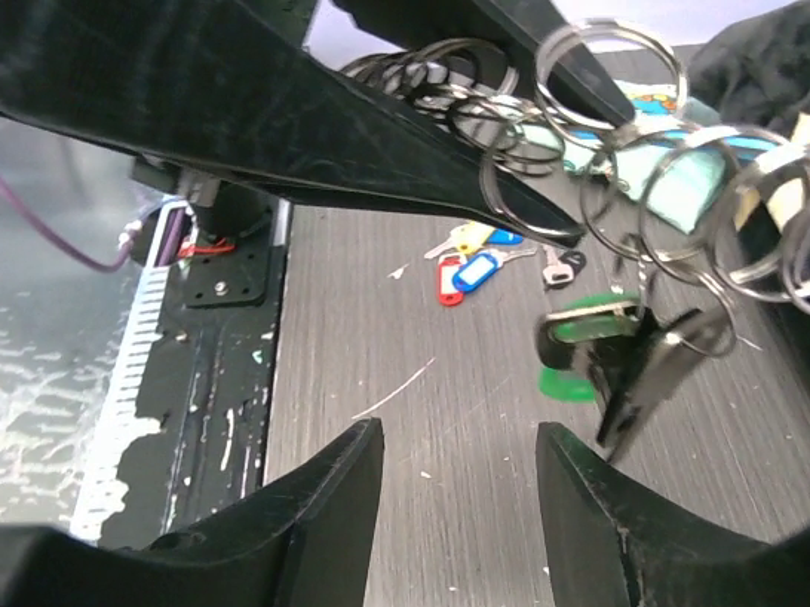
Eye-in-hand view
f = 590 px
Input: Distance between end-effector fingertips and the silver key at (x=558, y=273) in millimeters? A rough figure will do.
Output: Around 370 millimeters
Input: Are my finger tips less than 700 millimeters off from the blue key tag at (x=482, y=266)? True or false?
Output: True
